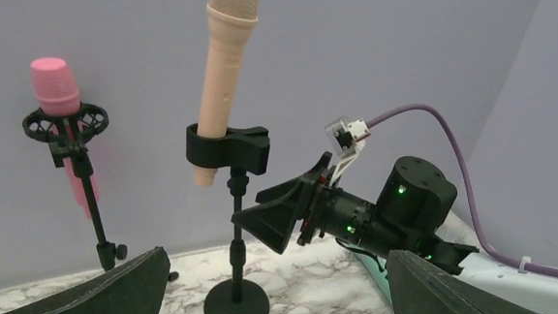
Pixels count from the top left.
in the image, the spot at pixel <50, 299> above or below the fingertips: below
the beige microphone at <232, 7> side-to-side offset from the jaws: left by 2.1 inches
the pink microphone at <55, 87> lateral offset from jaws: left by 10.6 inches
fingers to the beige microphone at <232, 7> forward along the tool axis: 11.4 inches
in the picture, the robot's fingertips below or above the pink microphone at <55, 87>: below
